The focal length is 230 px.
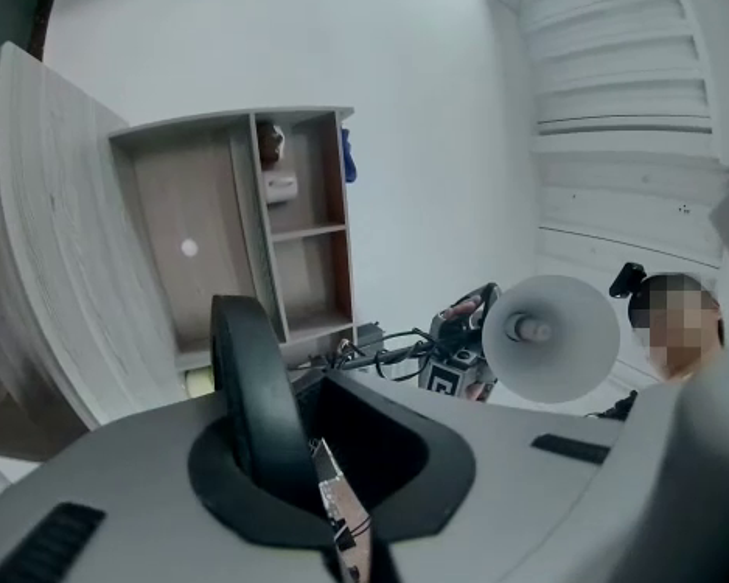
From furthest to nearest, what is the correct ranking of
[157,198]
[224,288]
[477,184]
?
1. [477,184]
2. [224,288]
3. [157,198]

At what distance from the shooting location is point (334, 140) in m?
0.52

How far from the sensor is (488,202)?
111.3cm

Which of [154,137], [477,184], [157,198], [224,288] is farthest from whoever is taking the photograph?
[477,184]

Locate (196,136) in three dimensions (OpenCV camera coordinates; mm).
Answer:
(-429, -398, 426)

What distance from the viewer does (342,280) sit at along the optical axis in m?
0.72

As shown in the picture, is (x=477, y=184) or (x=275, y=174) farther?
(x=477, y=184)

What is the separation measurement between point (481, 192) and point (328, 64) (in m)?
0.89

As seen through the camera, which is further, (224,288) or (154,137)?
(224,288)

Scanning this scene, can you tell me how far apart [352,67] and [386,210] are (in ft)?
1.76

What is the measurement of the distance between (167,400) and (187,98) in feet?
2.69

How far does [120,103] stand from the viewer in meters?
0.30

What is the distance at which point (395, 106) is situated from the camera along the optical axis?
72.4 centimetres

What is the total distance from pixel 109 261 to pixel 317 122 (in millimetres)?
617

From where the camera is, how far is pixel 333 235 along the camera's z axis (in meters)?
0.70

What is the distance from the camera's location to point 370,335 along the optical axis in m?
0.81

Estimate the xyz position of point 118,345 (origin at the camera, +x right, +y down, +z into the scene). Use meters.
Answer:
(-0.415, 0.118, 0.279)

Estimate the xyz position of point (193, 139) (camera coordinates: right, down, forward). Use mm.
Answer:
(-440, -392, 429)

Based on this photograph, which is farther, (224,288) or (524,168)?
(524,168)

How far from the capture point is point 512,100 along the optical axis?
3.471ft

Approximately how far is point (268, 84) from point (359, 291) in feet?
2.50

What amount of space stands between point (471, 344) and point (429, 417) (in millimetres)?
272

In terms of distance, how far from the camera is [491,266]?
124.9 cm
